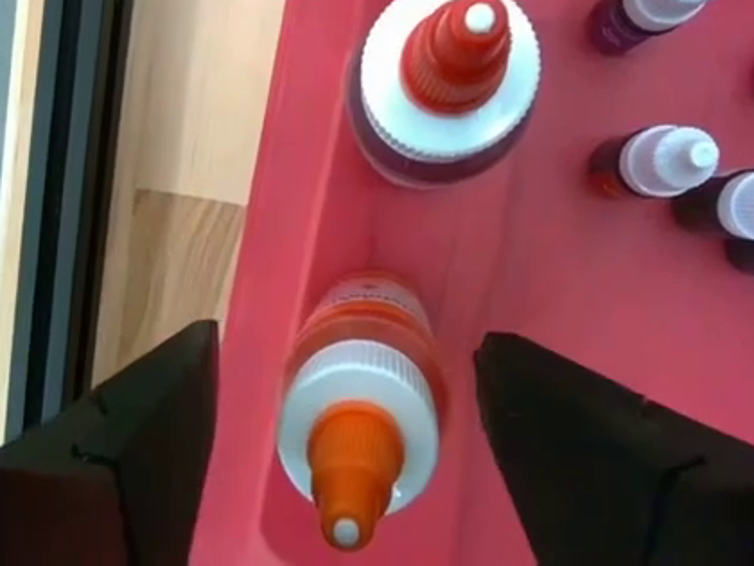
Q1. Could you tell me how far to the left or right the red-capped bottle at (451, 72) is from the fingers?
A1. Right 0.9 cm

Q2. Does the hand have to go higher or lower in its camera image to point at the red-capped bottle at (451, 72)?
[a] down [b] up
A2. [b]

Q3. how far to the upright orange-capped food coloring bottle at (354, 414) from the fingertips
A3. 2.1 cm

